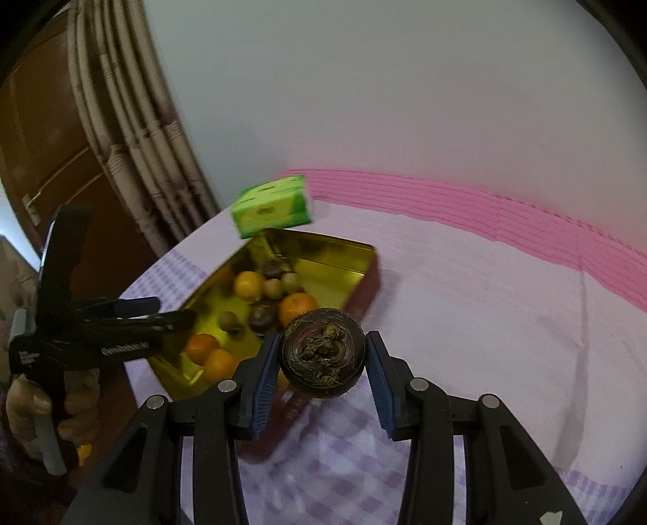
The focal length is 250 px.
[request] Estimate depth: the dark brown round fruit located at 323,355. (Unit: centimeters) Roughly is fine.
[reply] Maybe 10 cm.
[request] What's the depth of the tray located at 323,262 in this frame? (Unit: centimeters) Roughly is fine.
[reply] The tray located at 323,262 sits about 33 cm away.
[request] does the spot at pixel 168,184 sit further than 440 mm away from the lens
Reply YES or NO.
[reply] YES
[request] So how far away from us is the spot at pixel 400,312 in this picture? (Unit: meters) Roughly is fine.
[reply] It's about 0.25 m away.
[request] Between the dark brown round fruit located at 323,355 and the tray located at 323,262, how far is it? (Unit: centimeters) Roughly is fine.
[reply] Around 23 cm.
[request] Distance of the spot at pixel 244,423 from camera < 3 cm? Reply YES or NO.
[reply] NO
